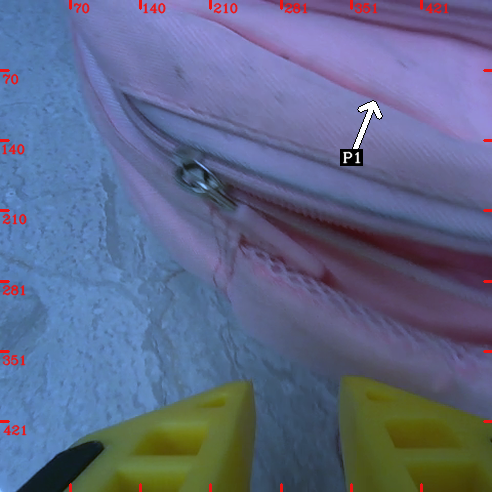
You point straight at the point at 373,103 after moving 14 mm to the right and 64 mm up.
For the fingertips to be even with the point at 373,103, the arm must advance 8 mm.
